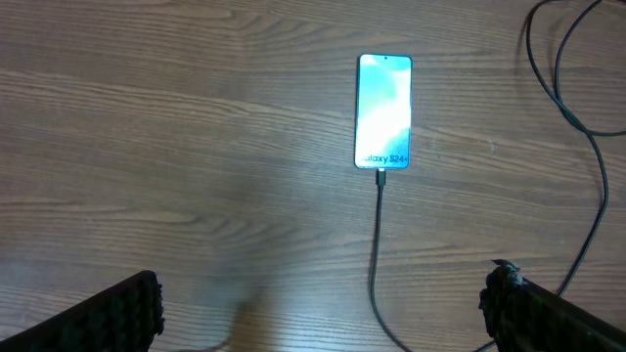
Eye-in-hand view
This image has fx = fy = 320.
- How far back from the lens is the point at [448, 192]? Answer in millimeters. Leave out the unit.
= 453
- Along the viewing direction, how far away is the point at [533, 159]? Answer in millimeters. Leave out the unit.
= 461
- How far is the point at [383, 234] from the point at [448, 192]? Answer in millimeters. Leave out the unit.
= 111
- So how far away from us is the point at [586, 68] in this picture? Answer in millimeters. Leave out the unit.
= 466
